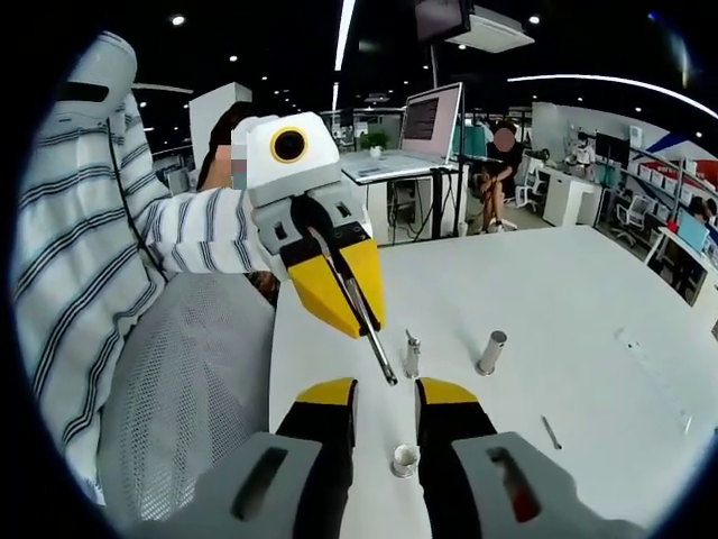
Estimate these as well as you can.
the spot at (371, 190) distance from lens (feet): 6.3
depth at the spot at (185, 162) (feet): 8.9
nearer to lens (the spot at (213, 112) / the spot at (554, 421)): spot at (554, 421)
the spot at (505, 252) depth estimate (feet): 1.7
